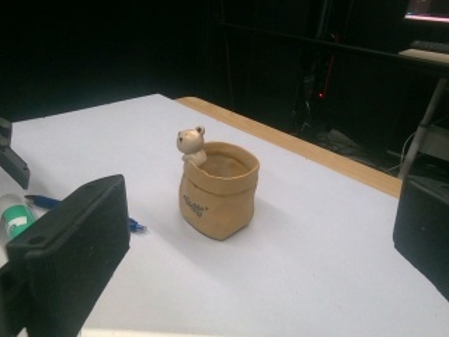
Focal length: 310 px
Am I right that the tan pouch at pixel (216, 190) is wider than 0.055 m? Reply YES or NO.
YES

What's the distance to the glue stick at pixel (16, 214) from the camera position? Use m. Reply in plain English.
The distance between the lens and the glue stick at pixel (16, 214) is 0.289 m.

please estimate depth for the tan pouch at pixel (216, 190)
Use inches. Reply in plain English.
The distance between the lens and the tan pouch at pixel (216, 190) is 11.1 in.

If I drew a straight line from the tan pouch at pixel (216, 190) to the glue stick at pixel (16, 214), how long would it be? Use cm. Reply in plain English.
From the tan pouch at pixel (216, 190) to the glue stick at pixel (16, 214) it is 19.3 cm.

